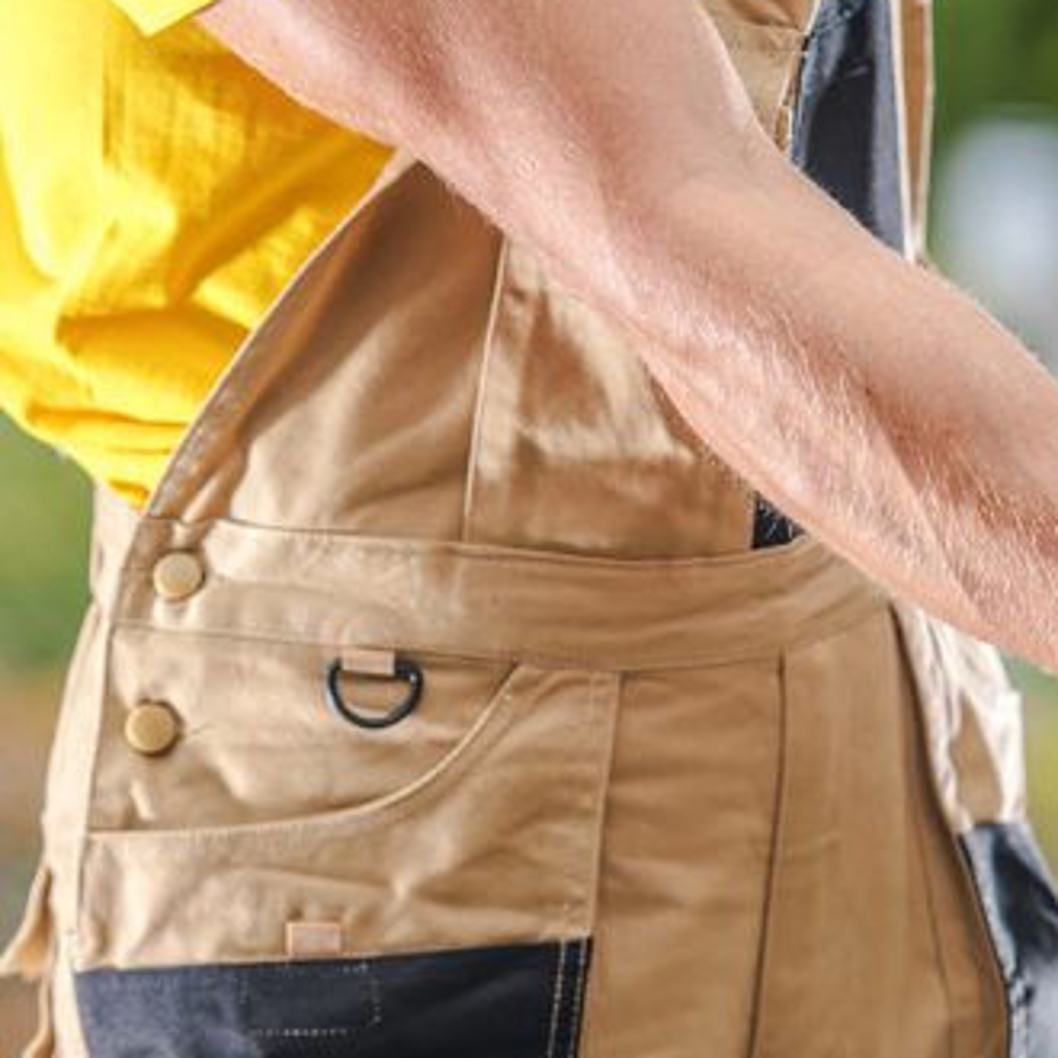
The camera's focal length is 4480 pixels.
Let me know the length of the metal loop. The physical length of the metal loop comes to roughly 4 centimeters.
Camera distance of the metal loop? Along the camera's viewing axis, the metal loop is 191 centimeters out.
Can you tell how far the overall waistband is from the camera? The overall waistband sits 191 centimeters from the camera.
